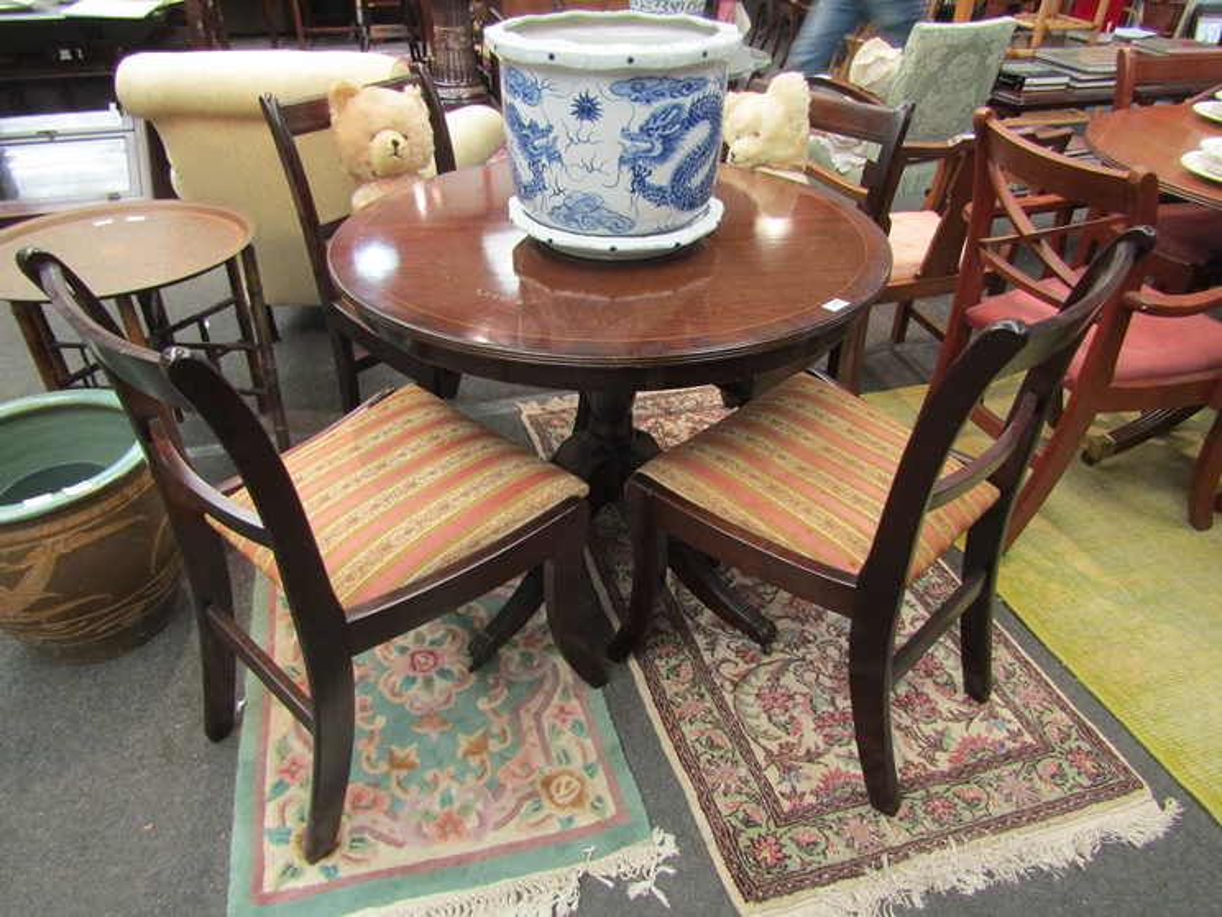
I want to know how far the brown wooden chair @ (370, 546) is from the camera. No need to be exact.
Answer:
101 centimeters
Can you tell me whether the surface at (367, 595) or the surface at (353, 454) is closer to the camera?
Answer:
the surface at (367, 595)
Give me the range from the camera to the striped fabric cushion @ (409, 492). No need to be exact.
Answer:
108 centimeters
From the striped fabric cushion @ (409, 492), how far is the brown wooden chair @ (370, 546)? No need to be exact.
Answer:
10 centimeters
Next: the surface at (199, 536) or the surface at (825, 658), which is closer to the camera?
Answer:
the surface at (199, 536)
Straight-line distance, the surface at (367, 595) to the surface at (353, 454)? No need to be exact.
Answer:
24 centimeters
